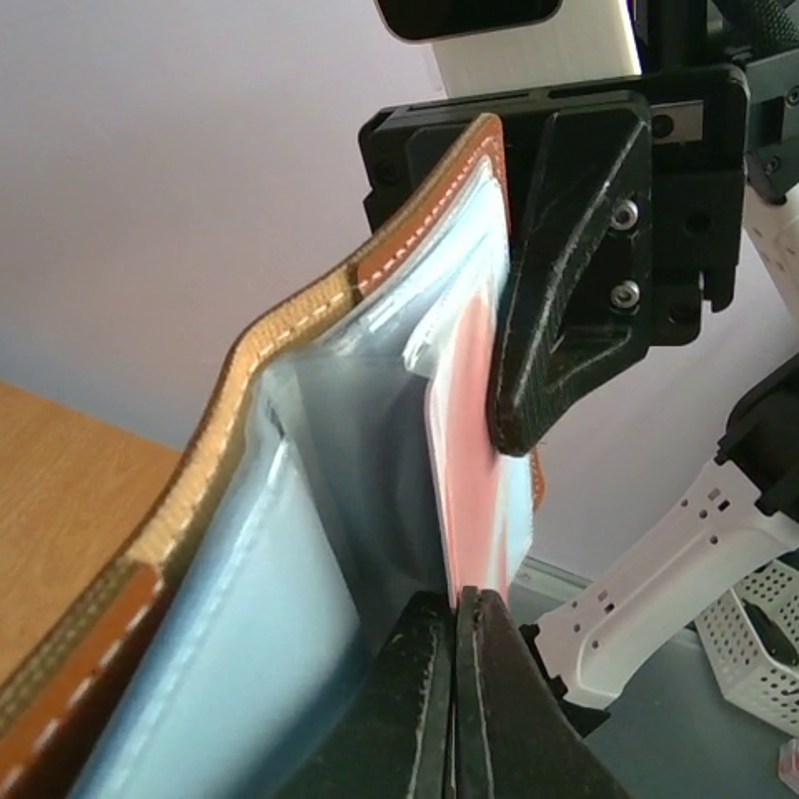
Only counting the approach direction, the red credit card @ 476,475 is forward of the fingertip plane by 21 millimetres.
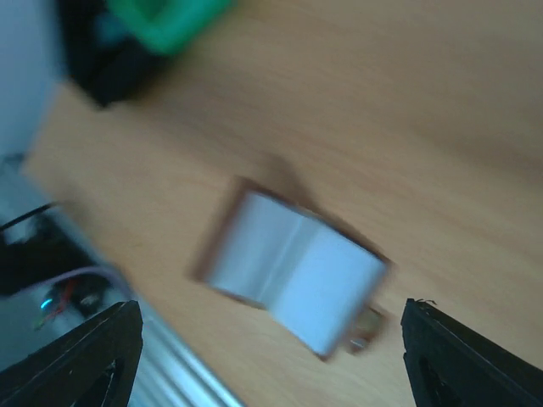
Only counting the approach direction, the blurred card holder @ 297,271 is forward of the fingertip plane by 168 millimetres.
